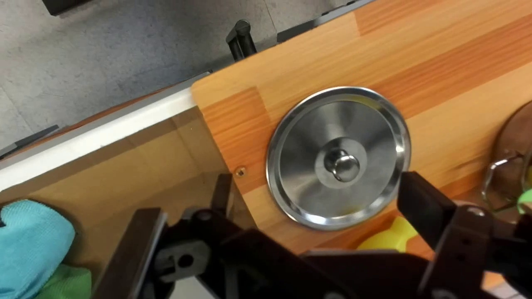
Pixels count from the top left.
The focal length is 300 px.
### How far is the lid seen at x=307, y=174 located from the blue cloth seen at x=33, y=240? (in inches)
9.1

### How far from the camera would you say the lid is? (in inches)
7.9

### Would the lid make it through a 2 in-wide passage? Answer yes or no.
no

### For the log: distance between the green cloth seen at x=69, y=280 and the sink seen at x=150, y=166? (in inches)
4.7

